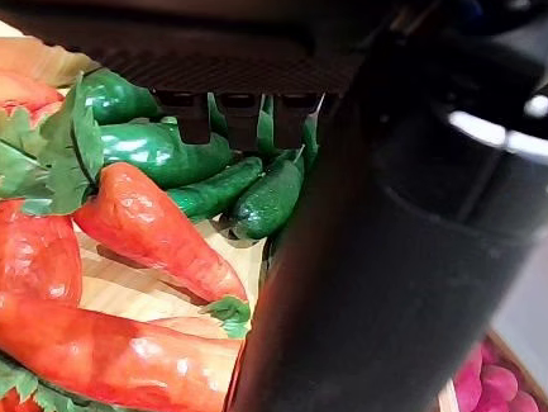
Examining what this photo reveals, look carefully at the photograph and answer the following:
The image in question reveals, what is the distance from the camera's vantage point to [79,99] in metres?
0.147

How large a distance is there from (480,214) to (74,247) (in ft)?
0.496

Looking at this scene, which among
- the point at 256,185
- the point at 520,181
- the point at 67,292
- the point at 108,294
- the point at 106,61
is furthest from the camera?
the point at 256,185

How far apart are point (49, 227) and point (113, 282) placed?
0.064 meters

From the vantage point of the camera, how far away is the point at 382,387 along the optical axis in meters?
0.062

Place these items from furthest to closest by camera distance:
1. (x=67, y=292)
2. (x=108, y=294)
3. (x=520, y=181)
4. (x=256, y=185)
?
(x=256, y=185), (x=108, y=294), (x=67, y=292), (x=520, y=181)

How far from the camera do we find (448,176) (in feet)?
0.155

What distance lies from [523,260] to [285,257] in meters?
0.033

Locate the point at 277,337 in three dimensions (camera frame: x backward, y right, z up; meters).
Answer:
(-0.065, 0.001, -0.022)

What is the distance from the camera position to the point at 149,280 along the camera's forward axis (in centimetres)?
21.8

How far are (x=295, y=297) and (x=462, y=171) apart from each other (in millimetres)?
30

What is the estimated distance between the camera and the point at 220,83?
79 millimetres

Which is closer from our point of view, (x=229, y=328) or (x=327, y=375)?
(x=327, y=375)

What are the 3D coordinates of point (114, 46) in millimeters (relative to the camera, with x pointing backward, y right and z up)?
(-62, -26, 26)

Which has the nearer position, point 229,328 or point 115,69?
point 115,69

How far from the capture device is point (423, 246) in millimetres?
51

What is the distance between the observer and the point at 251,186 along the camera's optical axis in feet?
1.035

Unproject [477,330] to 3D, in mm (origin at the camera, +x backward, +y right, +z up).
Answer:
(-58, 30, -18)

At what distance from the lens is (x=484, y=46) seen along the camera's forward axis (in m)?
0.047

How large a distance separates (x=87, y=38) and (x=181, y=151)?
0.669 feet

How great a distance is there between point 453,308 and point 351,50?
0.134ft

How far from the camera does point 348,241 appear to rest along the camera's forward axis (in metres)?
0.054
